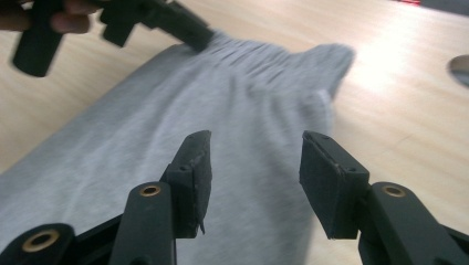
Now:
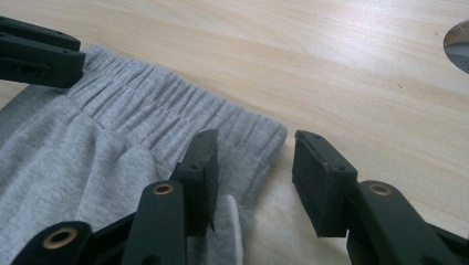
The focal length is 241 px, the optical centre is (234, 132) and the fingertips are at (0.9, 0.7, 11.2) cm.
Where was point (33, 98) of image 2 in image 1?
[175, 55]
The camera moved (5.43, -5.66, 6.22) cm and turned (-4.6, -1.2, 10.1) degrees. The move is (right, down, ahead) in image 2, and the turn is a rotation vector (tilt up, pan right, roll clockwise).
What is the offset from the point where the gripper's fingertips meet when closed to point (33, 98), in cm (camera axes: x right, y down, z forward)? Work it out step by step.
Same point in image 1: (175, 55)
Lens distortion: small
Without the rotation = (175, 55) rotated by (4.6, 1.2, -10.1) degrees = (164, 45)
Disparity in x = 164 − 33 = 131 px
Pixels from centre = 164 − 234 = -70 px
Depth = (focal length × move right − pixels from centre × move ahead) / disparity = (241 × 5.43 − (-70) × 6.22) / 131 = (1308.63 − (-435.4)) / 131 = 1744.03 / 131 = 13.3 cm
Right of the camera = (x − centre x) × depth / focal length = (33 − 234) × 13.3 / 241 = -11.1 cm
Down from the camera = (y − centre y) × depth / focal length = (98 − 132) × 13.3 / 241 = -1.9 cm
Offset = (right, down, depth) − fingertips = (-11.1, -1.9, 13.3) − (0.9, 0.7, 11.2) = (-12.0, -2.6, 2.1) cm
Between the fingers? no
